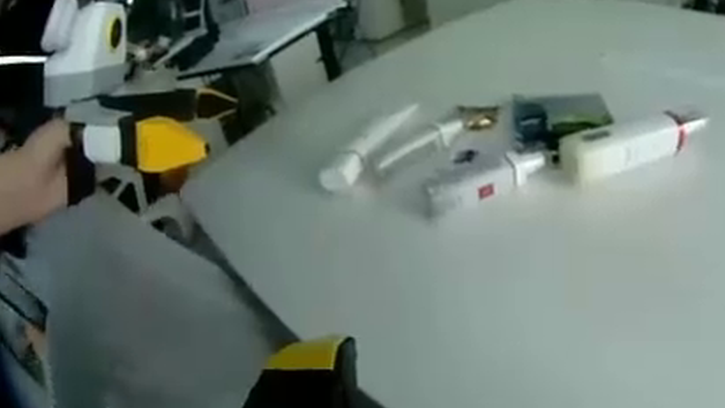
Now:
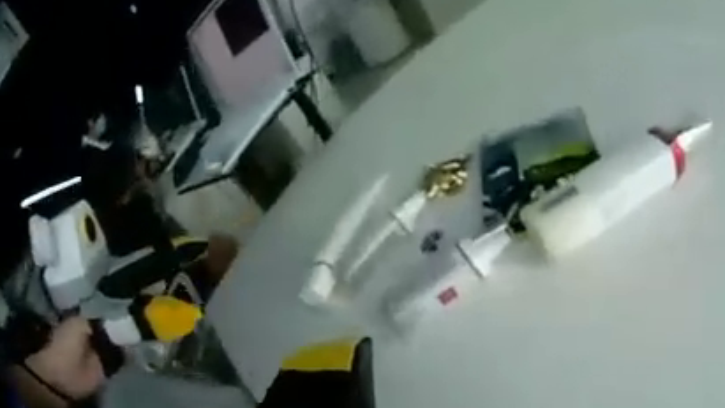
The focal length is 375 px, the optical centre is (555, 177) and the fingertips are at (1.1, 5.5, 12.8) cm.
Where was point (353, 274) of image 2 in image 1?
[385, 167]
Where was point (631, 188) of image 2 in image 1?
[645, 145]
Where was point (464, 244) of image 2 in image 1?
[509, 154]
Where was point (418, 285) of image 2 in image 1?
[463, 176]
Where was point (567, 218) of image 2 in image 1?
[599, 149]
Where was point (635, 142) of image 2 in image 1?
[654, 116]
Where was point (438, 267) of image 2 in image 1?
[483, 165]
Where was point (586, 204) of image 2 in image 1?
[615, 143]
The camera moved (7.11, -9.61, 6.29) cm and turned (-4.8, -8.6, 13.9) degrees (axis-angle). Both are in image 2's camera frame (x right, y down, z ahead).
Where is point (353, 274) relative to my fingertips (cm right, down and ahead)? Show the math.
Match in image 1: (385, 167)
Lens distortion: too large to triangulate
Estimated depth: about 30.4 cm
Right of the camera: about -18.8 cm
Down from the camera: about 9.0 cm
From the fingertips = (right, down, depth) - fingertips = (-18.8, 9.0, 30.4) - (1.1, 5.5, 12.8) = (-19.9, 3.5, 17.6) cm
Between the fingers? no
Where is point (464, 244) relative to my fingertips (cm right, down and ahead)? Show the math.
Match in image 1: (509, 154)
Lens distortion: small
Without the rotation = (509, 154) rotated by (4.8, 8.6, -13.9) degrees = (557, 128)
Disparity in y = 128 - 244 = -116 px
Pixels from centre = 128 - 177 = -49 px
Depth = (focal length * move down - pixels from centre * move ahead) / disparity = (375 * (-9.61) - (-49) * 6.29) / (-116) = (-3603.75 - (-308.21)) / (-116) = -3295.54 / (-116) = 28.4 cm
Right of the camera: about -7.1 cm
Down from the camera: about 5.2 cm
From the fingertips = (right, down, depth) - fingertips = (-7.1, 5.2, 28.4) - (1.1, 5.5, 12.8) = (-8.2, -0.3, 15.6) cm
Between the fingers? no
